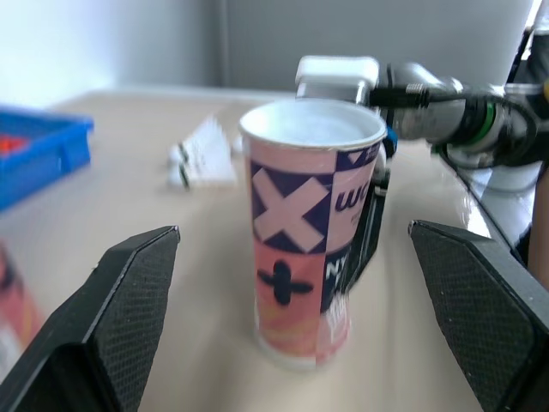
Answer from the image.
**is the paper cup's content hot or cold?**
Can't tell the temperature of whatever might be in the cup from a photo.

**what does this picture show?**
A wrist-camera view of a pink and purple paper cup on a light table, with dark gripper fingers either side and a second robot arm behind it.

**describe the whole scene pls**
A patterned pink and purple paper cup stands upright on a pale tabletop, between two dark gripper fingers. Another robot arm reaches in from the right behind it, with a dark finger close to the cup. A blue bin with something red in it is at the left edge, and a blurry white item lies on the table further back.

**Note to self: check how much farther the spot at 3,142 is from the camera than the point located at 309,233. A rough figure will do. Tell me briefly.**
Approximately 31cm.

